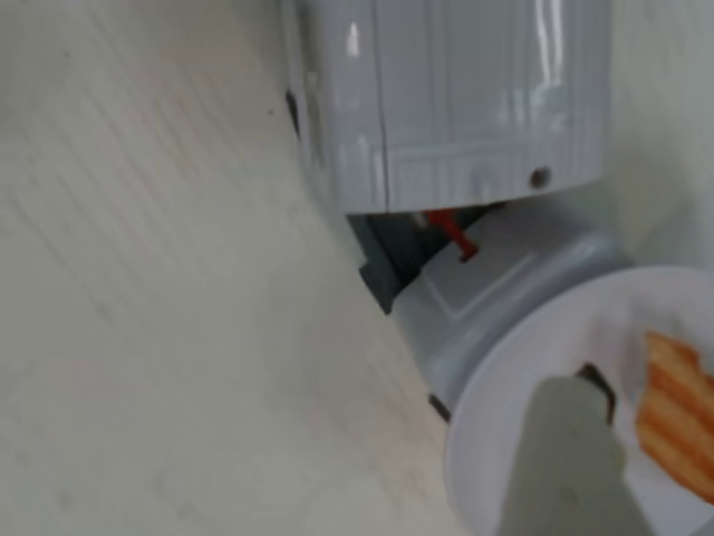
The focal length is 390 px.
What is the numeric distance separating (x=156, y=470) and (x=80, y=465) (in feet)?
0.072

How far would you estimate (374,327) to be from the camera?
5.07 inches

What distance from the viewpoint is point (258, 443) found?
0.134 m

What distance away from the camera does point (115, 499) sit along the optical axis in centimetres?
12.6

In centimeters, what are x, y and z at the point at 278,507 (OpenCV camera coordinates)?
(-1.8, 8.0, 14.4)

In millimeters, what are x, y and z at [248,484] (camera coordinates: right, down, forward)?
(-28, 68, 138)

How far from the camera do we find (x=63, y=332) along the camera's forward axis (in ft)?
0.347

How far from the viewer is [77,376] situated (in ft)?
0.363

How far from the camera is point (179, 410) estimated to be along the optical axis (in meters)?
0.122

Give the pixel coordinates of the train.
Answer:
(456, 101)

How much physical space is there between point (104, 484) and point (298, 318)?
0.266 ft

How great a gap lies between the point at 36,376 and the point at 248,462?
0.070 meters

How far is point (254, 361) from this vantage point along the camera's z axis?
0.403 ft

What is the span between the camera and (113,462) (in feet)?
0.400

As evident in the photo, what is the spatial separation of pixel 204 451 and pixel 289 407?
0.103 feet
